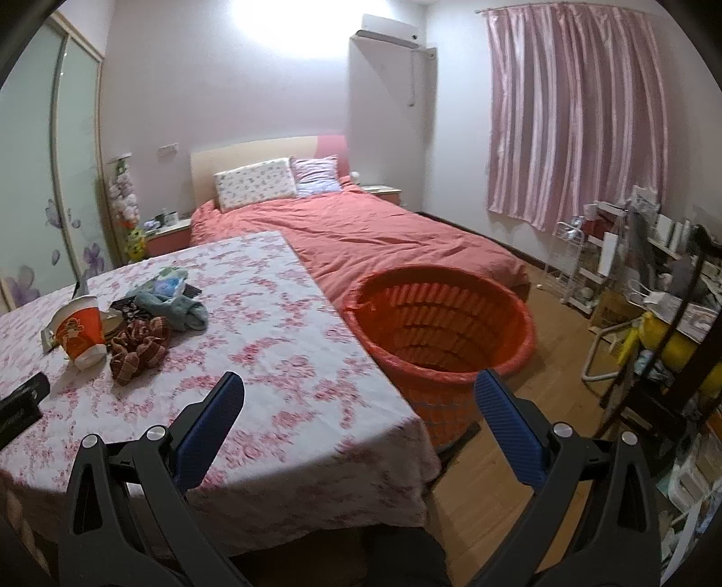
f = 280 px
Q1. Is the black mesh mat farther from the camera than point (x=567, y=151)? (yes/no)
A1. not in frame

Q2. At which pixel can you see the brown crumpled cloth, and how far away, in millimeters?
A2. (x=137, y=347), 240 mm

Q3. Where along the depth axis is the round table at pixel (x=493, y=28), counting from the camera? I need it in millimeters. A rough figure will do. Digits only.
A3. round table not found

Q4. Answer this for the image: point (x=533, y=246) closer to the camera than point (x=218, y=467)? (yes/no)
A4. no

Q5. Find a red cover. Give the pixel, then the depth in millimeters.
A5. (x=384, y=235), 1379 mm

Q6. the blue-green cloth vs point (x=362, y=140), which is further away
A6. point (x=362, y=140)

